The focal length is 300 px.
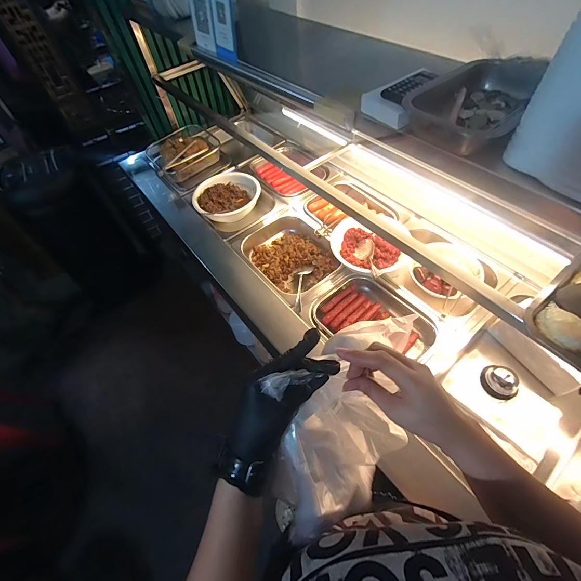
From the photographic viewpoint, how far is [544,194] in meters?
0.348

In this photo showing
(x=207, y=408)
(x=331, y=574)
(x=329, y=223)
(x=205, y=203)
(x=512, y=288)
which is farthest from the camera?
(x=207, y=408)

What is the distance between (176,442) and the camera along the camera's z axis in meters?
1.470

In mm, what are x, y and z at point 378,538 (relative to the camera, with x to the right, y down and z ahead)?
(73, 208, 252)

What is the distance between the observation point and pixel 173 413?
1.523 meters

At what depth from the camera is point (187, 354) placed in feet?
5.411

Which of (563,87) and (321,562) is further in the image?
(563,87)

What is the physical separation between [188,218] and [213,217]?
0.088m

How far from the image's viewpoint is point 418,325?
31.43 inches

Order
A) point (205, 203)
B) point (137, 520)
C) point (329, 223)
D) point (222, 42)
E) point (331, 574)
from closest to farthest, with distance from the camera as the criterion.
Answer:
point (331, 574), point (222, 42), point (329, 223), point (205, 203), point (137, 520)

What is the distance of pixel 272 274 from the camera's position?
0.964 meters

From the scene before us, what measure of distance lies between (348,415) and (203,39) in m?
0.883

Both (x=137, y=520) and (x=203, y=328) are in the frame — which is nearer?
(x=137, y=520)

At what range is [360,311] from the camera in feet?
2.737

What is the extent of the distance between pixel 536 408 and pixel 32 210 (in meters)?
2.054

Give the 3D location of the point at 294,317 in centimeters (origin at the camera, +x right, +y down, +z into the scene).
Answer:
(1.0, 7.3, 80.5)

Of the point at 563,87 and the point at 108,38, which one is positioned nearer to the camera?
the point at 563,87

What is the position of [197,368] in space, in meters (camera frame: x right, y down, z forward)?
(-0.506, 0.424, 1.642)

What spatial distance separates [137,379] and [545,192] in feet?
5.715

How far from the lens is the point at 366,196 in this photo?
109.3 centimetres

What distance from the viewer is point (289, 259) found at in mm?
996

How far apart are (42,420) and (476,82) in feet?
6.814

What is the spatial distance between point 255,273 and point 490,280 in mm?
674
